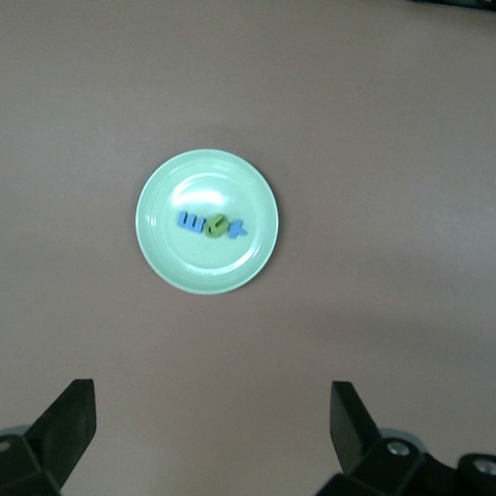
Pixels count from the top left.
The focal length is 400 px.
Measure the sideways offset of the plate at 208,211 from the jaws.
Left: 0.033 m
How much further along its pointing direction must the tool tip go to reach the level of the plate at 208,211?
0.419 m
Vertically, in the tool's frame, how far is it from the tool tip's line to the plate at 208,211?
Up: 0.085 m
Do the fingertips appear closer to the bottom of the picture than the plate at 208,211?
Yes
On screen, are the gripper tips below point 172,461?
No
